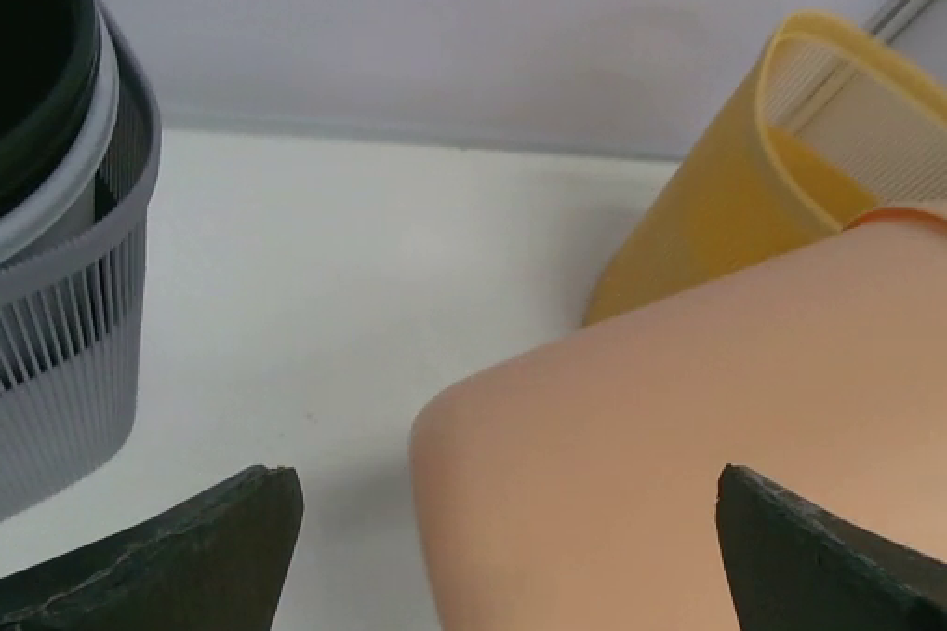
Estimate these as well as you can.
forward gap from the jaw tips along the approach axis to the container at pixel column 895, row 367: 8 cm
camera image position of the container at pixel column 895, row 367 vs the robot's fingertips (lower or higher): higher
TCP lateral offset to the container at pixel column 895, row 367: 13 cm to the right
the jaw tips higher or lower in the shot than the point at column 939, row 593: higher
